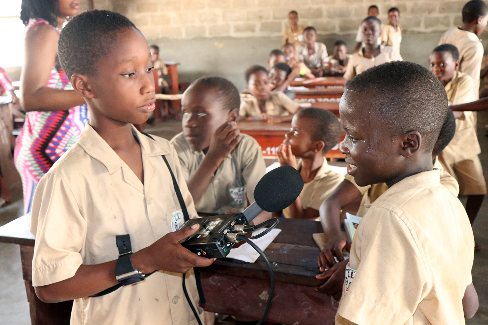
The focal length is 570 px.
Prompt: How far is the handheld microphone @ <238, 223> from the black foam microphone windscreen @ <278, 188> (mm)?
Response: ~89 mm

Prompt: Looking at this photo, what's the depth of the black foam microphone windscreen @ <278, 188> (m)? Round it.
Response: ~0.95 m

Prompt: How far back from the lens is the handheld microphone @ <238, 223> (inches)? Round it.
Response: ~37 in

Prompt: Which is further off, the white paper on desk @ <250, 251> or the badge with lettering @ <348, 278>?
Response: the white paper on desk

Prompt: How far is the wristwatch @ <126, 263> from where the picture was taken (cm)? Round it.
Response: ~98 cm

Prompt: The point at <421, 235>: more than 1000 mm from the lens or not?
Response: no

